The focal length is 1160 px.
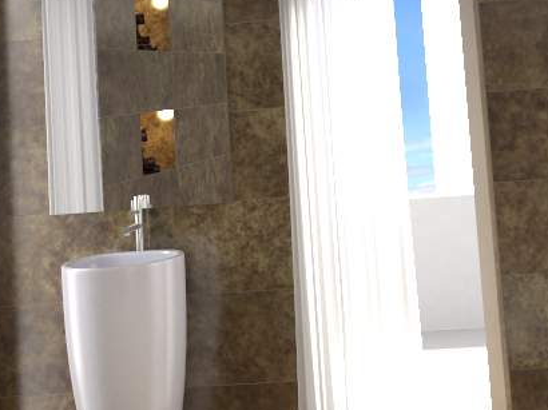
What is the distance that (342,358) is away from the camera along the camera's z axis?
189 inches

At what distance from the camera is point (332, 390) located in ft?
15.7

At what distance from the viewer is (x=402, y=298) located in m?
4.67

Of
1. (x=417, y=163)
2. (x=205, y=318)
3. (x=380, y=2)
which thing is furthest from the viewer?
(x=417, y=163)

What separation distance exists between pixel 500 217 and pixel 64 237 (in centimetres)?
178

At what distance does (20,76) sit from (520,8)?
6.88 ft

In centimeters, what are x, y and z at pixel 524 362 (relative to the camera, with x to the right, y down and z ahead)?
(97, 60, 463)

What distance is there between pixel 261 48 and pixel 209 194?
2.03 feet

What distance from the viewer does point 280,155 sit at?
4.77 metres

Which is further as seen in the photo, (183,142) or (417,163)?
(417,163)

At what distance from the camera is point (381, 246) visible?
15.4ft

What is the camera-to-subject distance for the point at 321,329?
4.76 meters

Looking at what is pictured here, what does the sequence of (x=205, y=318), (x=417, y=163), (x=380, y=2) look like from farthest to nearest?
1. (x=417, y=163)
2. (x=205, y=318)
3. (x=380, y=2)

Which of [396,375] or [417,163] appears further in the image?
[417,163]

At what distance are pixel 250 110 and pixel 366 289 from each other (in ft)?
2.78

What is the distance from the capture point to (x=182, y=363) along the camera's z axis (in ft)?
15.5

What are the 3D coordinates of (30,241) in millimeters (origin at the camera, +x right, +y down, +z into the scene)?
(-984, 123, 5056)

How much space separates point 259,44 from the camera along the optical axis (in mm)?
4741

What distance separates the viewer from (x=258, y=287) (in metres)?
4.85

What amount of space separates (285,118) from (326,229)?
47cm

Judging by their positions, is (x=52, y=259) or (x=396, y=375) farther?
(x=52, y=259)

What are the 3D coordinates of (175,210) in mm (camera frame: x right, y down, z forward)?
(-391, 9, 4898)

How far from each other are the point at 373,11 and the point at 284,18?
37cm
